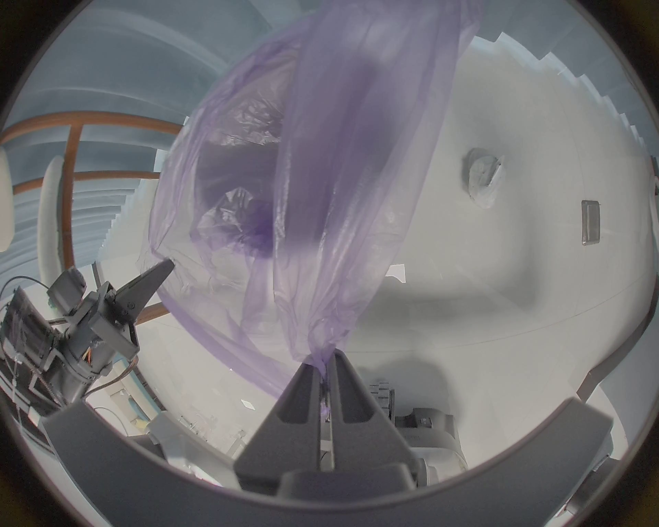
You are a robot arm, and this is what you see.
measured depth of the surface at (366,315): 16 in
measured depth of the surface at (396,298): 15 in
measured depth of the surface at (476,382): 14 in
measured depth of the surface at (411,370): 16 in
